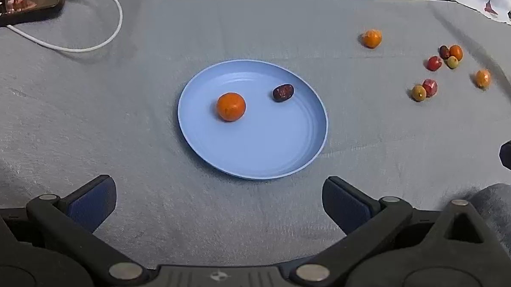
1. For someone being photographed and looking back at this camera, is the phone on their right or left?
right
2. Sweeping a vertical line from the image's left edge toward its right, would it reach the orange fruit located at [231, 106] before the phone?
no
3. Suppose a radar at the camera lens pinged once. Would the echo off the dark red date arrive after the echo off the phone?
yes
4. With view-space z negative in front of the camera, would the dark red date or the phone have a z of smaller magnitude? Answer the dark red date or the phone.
the phone
